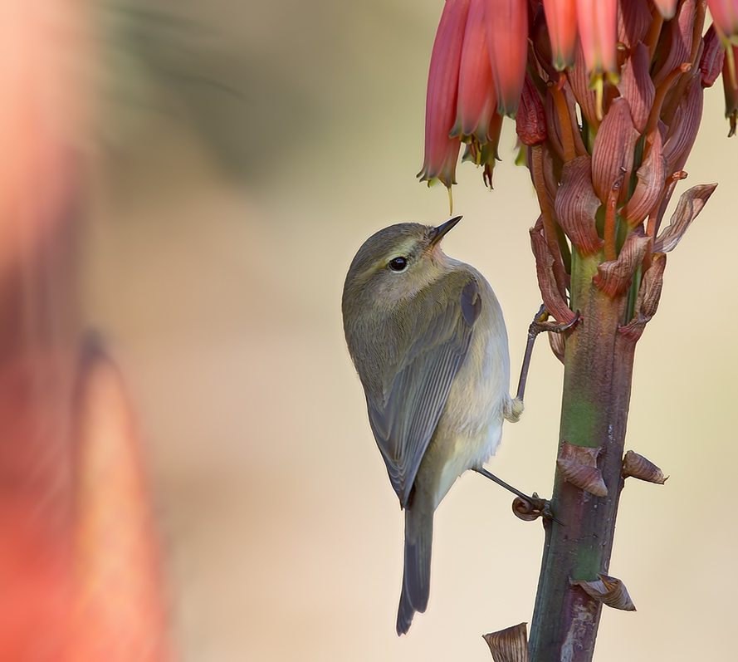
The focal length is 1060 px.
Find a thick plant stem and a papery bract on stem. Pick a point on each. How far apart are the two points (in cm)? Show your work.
Thick plant stem: at (569, 502), depth ≈ 27.5 cm
Papery bract on stem: at (613, 149), depth ≈ 26.2 cm
Gap in the image plane ≈ 9.0 cm
Depth gap = 27.5 - 26.2 = 1.3 cm
Total distance = √(gap in the image plane² + depth gap²) = √(9.0² + 1.3²) = 9.1 cm
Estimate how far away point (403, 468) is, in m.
0.398
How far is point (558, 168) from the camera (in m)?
0.275
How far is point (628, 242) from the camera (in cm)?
26.6
